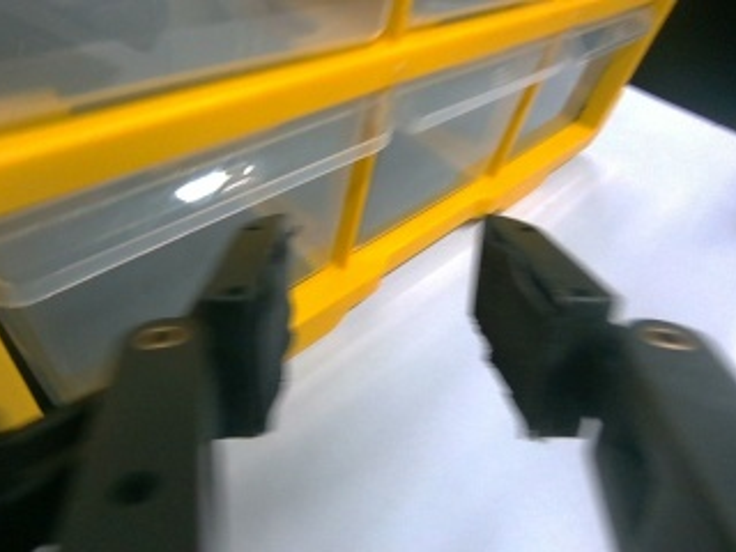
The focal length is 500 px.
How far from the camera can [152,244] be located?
0.113 m

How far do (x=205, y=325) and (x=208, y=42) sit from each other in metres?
0.063

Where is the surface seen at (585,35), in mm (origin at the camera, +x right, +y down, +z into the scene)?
(105, -116, 244)

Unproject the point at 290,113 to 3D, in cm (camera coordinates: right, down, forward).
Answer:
(-2.0, -4.2, 12.7)

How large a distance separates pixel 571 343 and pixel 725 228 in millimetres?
344

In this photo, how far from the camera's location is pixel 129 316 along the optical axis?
128mm

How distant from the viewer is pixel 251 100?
0.115m

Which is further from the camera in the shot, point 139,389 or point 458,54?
point 458,54

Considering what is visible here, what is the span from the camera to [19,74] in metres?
0.082

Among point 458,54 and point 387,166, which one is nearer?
point 458,54

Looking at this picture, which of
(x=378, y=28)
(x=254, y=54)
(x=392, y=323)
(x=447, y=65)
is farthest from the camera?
(x=392, y=323)

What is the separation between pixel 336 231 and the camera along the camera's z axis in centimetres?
19.9

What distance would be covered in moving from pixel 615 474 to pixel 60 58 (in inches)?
4.48

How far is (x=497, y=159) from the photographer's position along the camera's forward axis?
27.9 cm

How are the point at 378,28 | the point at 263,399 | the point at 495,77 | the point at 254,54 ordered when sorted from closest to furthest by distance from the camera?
the point at 263,399 < the point at 254,54 < the point at 378,28 < the point at 495,77

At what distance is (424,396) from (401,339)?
3.0 cm

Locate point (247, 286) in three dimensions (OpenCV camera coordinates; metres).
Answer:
(-0.021, 0.002, 0.085)

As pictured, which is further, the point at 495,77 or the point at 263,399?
the point at 495,77

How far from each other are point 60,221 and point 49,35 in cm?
3.4

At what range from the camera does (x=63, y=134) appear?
0.090 m

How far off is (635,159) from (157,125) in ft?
1.292

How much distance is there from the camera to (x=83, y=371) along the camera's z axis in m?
0.122

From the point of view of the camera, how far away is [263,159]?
0.129 m
